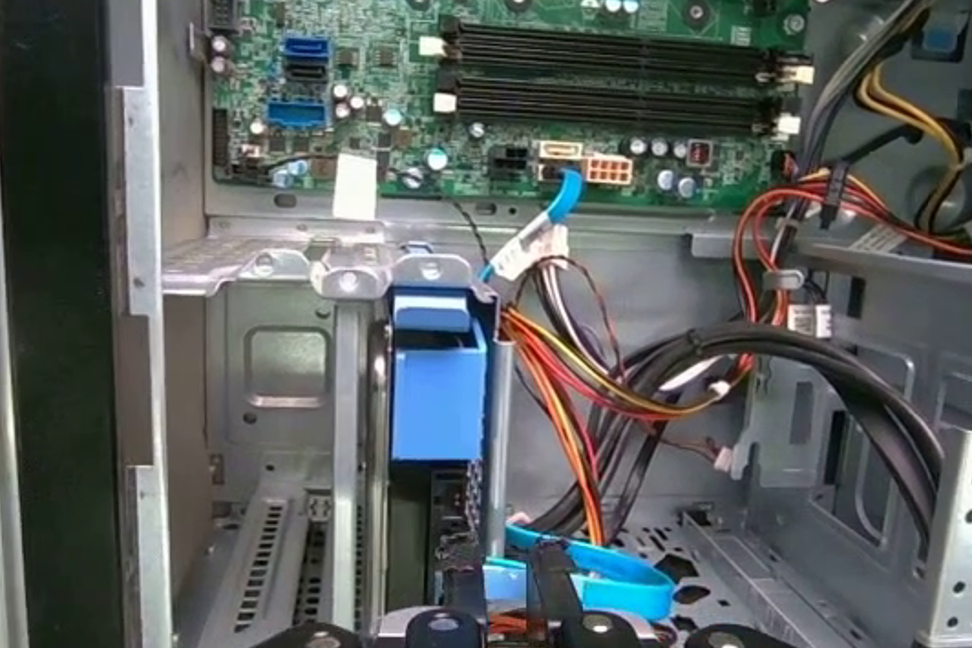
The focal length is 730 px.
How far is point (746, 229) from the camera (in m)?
0.329
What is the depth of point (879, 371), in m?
0.266
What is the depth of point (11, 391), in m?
0.143
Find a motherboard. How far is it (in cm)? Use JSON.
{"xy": [479, 24], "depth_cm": 29.3}
